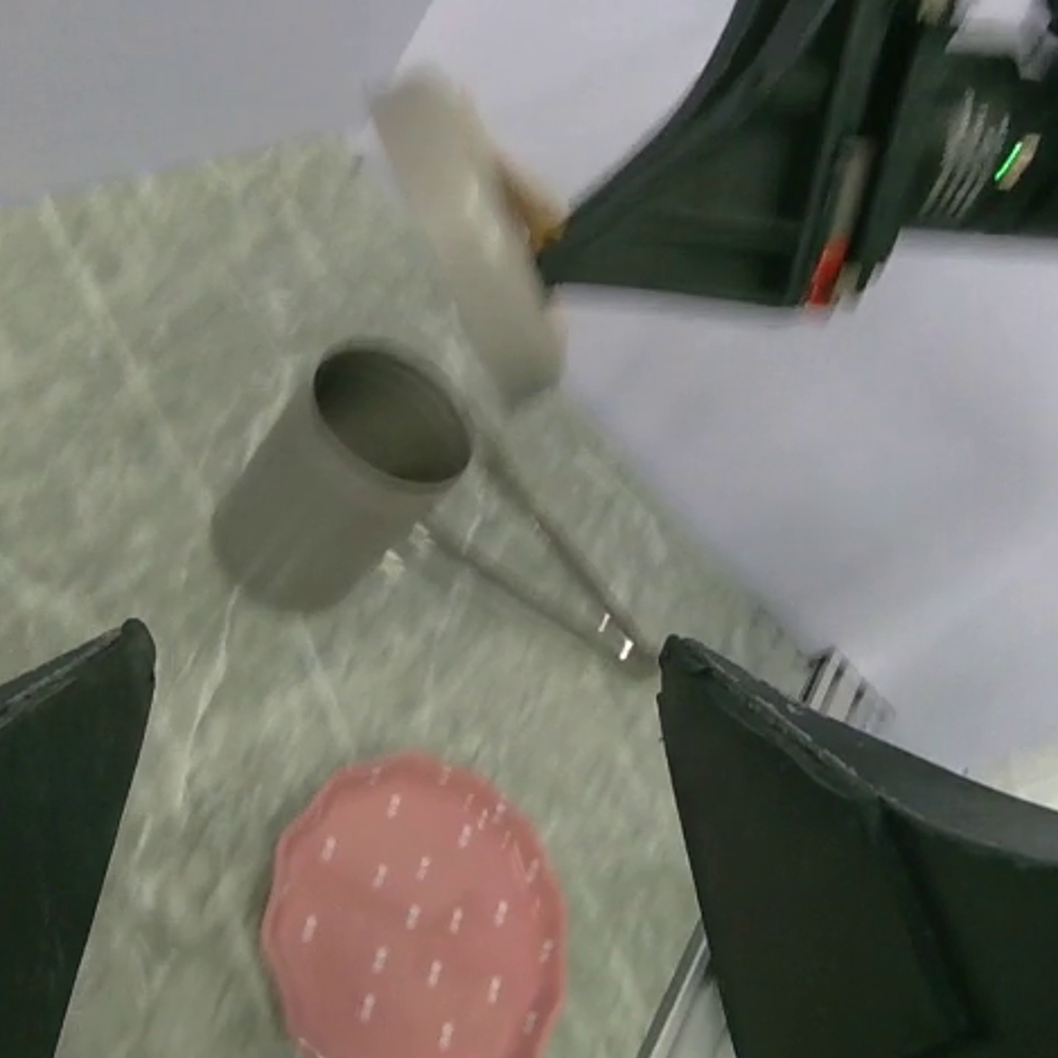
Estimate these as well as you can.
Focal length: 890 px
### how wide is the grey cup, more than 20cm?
no

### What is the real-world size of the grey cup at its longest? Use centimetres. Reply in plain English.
The longest measurement of the grey cup is around 18.0cm.

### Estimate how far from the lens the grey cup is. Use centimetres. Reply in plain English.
The range from the camera to the grey cup is 54.9cm.

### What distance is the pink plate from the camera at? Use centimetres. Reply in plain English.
By my estimate, the pink plate is 50.6cm from the camera.

